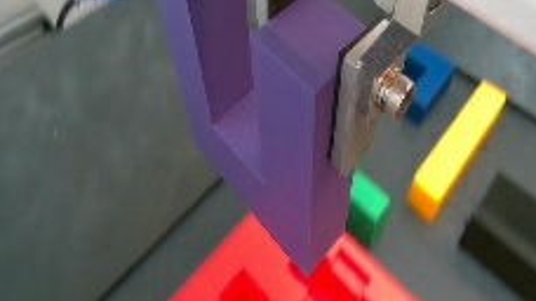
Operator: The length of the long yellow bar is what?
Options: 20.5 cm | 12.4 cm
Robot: 20.5 cm
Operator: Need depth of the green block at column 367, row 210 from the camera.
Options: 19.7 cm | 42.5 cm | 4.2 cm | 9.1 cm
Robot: 42.5 cm
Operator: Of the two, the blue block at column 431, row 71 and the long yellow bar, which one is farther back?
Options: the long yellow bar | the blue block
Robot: the blue block
